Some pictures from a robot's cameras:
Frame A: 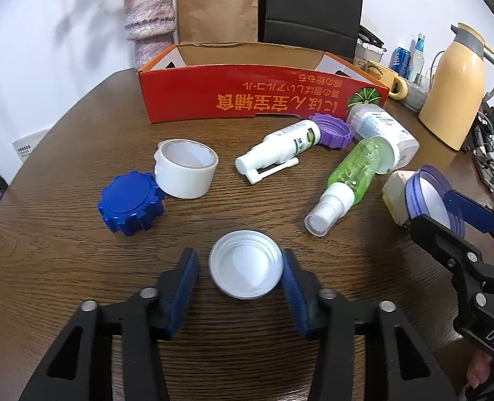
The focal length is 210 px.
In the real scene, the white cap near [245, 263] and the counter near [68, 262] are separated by 134 millimeters, point to point.
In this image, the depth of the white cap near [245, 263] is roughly 115 millimeters.
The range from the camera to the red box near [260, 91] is 216 millimeters.
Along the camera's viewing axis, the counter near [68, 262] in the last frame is 112 millimeters out.
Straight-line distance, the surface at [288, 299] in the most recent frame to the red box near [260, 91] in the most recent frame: 211 millimeters.
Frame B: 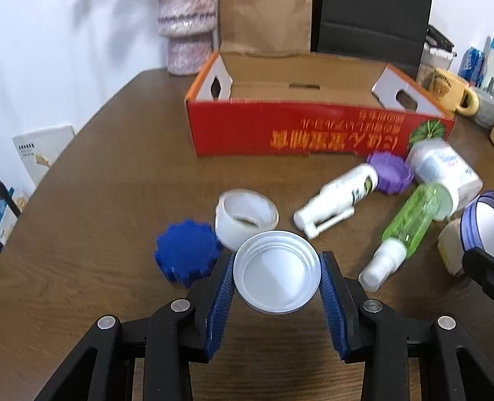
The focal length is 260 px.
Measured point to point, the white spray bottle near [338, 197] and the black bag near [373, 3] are 461 millimeters apart.
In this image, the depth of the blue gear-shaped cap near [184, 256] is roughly 179 millimeters.
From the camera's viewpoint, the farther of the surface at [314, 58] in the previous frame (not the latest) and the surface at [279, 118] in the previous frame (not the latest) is the surface at [314, 58] in the previous frame (not the latest).
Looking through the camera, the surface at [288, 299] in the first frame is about 96 millimeters away.
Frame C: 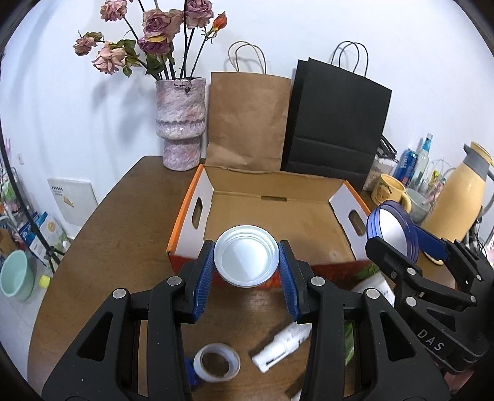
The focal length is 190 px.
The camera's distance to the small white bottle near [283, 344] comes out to 159 millimeters.
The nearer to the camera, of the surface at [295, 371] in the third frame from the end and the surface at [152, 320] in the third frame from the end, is the surface at [152, 320] in the third frame from the end.
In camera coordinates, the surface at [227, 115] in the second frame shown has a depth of 248 millimeters.
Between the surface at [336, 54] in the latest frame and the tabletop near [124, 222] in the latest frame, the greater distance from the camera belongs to the surface at [336, 54] in the latest frame.
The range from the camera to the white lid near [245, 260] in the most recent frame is 109 millimeters.
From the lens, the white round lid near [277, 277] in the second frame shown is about 107 millimeters away.
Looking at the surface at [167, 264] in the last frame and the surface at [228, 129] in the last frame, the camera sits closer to the surface at [167, 264] in the last frame.
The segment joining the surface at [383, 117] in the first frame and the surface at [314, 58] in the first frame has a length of 267 millimeters.
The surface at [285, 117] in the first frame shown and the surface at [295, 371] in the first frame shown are 262 millimeters apart.
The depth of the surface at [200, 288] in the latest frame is 73 millimeters.
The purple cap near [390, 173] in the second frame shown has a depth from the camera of 233 millimeters.
